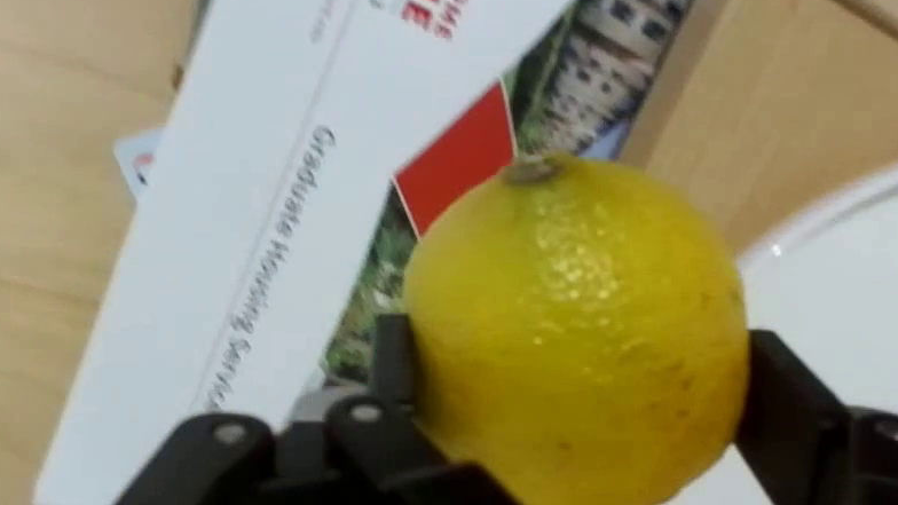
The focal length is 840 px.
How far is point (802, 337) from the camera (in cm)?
26.5
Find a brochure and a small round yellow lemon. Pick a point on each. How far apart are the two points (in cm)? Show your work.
Brochure: pixel (346, 101), depth ≈ 23.5 cm
Small round yellow lemon: pixel (574, 347), depth ≈ 13.9 cm
Gap in the image plane ≈ 7.7 cm
Depth gap = 23.5 - 13.9 = 9.6 cm
Total distance = sqrt(gap in the image plane^2 + depth gap^2) = sqrt(7.7^2 + 9.6^2) = 12.3 cm
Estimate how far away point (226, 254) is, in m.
0.24
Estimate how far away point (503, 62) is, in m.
0.24
